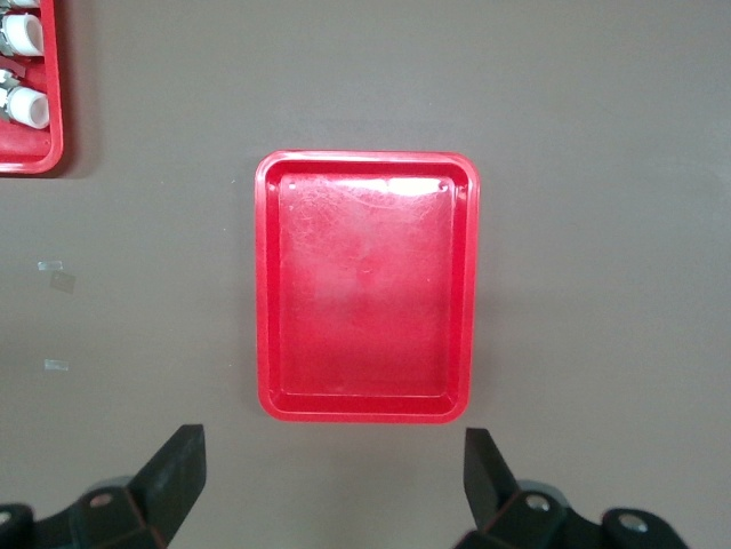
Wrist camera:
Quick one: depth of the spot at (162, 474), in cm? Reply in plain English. Its depth is about 11.9 cm.
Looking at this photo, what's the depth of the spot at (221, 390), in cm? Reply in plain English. Somewhere near 58.3 cm.
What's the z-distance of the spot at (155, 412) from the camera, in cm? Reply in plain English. About 58.8 cm.
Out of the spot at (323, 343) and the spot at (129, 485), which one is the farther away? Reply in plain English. Looks like the spot at (323, 343).
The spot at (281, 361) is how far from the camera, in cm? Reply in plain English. About 57.4 cm from the camera.
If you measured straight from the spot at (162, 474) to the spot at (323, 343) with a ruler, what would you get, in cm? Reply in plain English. That's roughly 45.5 cm.
